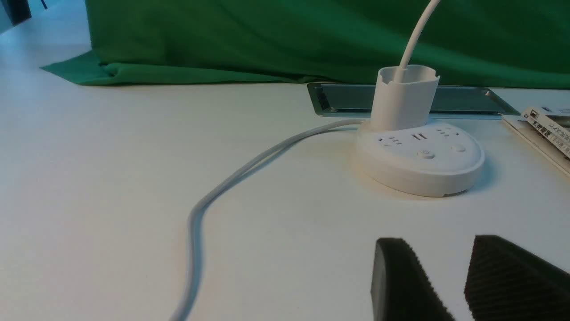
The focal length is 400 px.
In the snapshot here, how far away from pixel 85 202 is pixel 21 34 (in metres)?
0.574

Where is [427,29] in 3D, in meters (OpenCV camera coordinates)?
(0.205, -0.198, 0.588)

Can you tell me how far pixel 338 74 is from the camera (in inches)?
24.39

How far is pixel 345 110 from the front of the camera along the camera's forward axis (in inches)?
21.66

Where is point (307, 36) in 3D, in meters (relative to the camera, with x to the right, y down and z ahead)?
(0.030, -0.186, 0.583)

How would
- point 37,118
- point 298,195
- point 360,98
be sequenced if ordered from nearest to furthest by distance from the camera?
point 298,195 < point 37,118 < point 360,98

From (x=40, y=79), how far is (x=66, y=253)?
38.6cm

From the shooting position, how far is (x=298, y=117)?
53.0 centimetres

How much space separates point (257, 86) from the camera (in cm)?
61.0

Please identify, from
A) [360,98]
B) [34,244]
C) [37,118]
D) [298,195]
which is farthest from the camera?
[360,98]

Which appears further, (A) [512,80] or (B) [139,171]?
(A) [512,80]

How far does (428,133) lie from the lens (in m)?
0.446

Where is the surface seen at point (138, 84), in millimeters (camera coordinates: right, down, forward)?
(-216, -118, 590)

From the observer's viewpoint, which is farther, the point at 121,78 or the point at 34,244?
the point at 121,78

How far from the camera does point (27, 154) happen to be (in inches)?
16.39

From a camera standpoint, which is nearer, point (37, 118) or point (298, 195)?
point (298, 195)

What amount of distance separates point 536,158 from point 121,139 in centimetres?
47.8

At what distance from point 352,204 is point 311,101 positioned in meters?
0.236

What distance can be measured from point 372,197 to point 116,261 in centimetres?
23.1

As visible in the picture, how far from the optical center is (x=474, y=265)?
4.57 inches

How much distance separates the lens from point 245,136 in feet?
1.566

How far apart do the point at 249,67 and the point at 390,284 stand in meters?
0.562

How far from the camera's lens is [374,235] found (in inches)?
13.51
